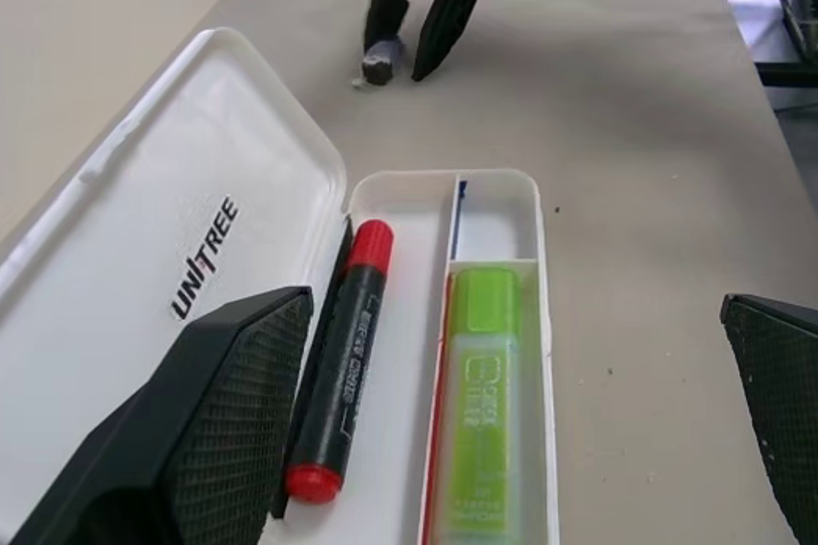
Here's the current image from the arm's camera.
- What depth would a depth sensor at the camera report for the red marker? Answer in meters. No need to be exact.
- Approximately 0.20 metres.
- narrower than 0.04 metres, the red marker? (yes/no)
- Yes.
